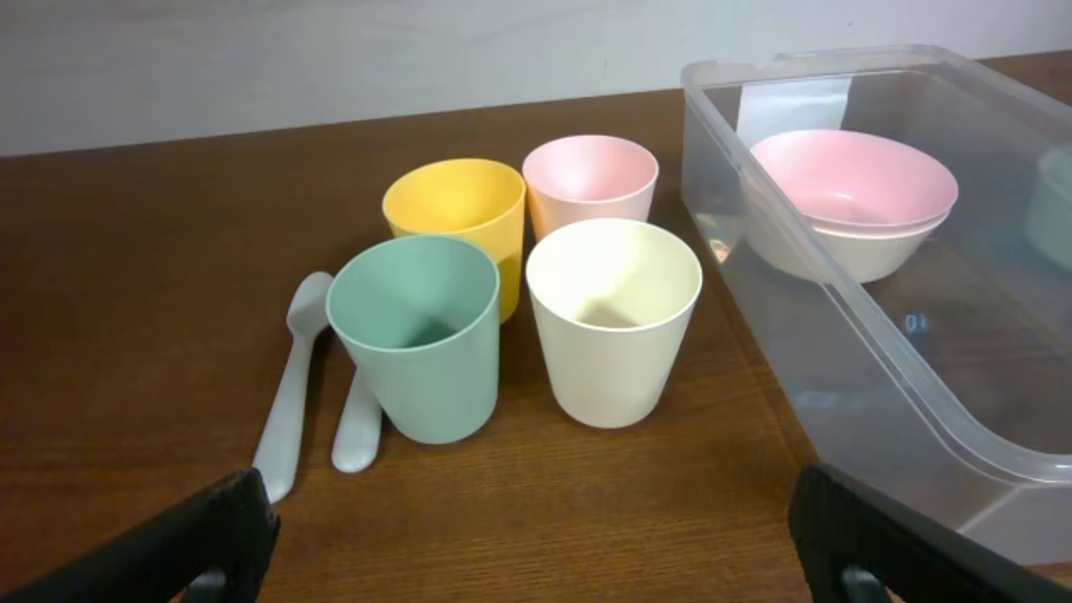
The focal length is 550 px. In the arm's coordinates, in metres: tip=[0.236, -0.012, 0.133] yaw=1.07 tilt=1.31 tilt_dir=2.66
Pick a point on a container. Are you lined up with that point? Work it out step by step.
Container: at (943, 417)
Where the gripper would land if lowered straight down: below the image
Gap right in the image ~ 0.122 m
Gap up in the image ~ 0.052 m
Image right, in the arm's axes = (cos(yaw), sin(yaw)) = (cos(1.07), sin(1.07)) = (0.480, 0.877)
Image up, in the arm's axes = (-sin(yaw), cos(yaw)) = (-0.877, 0.480)
Move = gap right * image right + gap up * image up = 0.122 * (0.480, 0.877) + 0.052 * (-0.877, 0.480) = (0.013, 0.132) m
Goal = tip + move = (0.236, -0.012) + (0.013, 0.132) = (0.249, 0.120) m
Length of the move = sqrt(0.013**2 + 0.132**2) = 0.133 m
Lined up (within 0.02 m)? 0.133 >= 0.02, so no
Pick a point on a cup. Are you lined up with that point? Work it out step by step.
Cup: at (615, 275)
Where the gripper would land if lowered straight down: below the image
Gap right in the image ~ 0.035 m
Gap up in the image ~ 0.170 m
Image right, in the arm's axes = (cos(yaw), sin(yaw)) = (cos(1.07), sin(1.07)) = (0.480, 0.877)
Image up, in the arm's axes = (-sin(yaw), cos(yaw)) = (-0.877, 0.480)
Move = gap right * image right + gap up * image up = 0.035 * (0.480, 0.877) + 0.170 * (-0.877, 0.480) = (-0.132, 0.112) m
Goal = tip + move = (0.236, -0.012) + (-0.132, 0.112) = (0.104, 0.100) m
Length of the move = sqrt((-0.132)**2 + 0.112**2) = 0.173 m
Lined up (within 0.02 m)? 0.173 >= 0.02, so no
